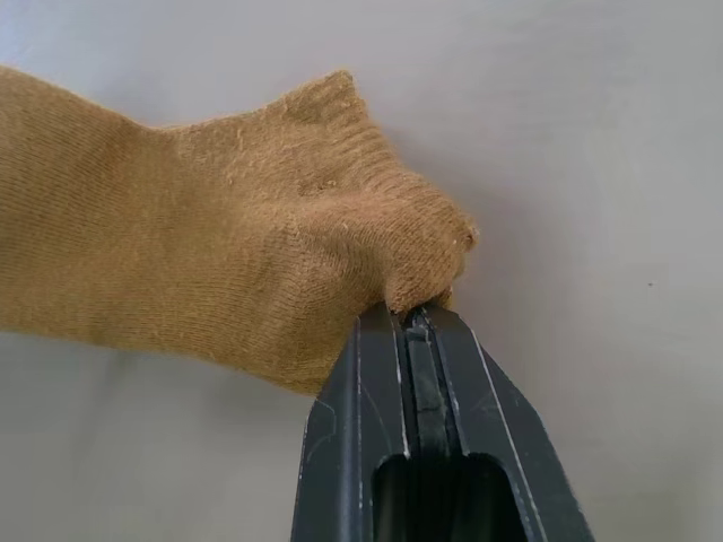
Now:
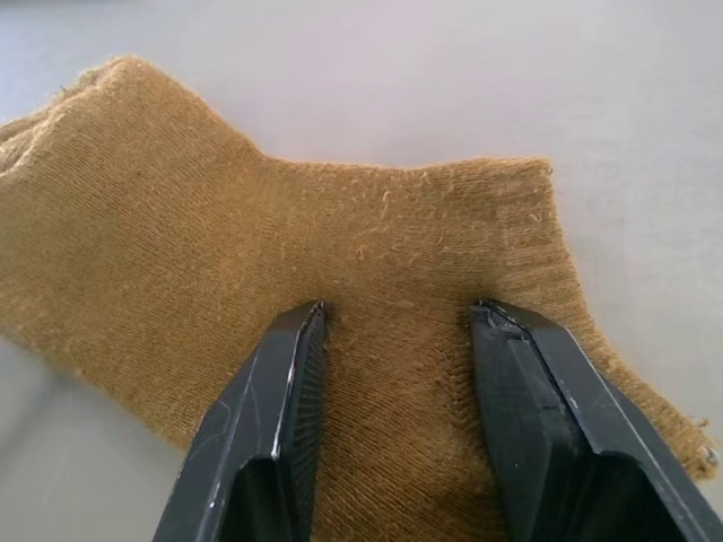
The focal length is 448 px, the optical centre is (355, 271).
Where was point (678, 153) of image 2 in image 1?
[567, 31]
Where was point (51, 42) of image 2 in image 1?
out of view
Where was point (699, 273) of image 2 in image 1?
[552, 134]
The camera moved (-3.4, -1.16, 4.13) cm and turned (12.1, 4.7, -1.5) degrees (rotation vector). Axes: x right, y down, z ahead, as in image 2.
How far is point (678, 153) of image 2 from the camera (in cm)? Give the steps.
Same point in image 1: (567, 31)
Lens distortion: small
With the camera's turn undone = (567, 31) rotated by (-12.1, -4.7, 1.5) degrees = (513, 152)
Parallax in x = 513 - 678 = -165 px
Pixels from centre = 513 - 355 = 158 px
Depth = (focal length * move right - pixels from centre * move ahead) / parallax = (448 * (-3.4) - 158 * 4.13) / (-165) = (-1523.2 - 652.54) / (-165) = -2175.74 / (-165) = 13.2 cm
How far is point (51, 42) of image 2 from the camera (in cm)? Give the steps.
Same point in image 1: out of view, so can't triangulate
Depth ~ 19.8 cm
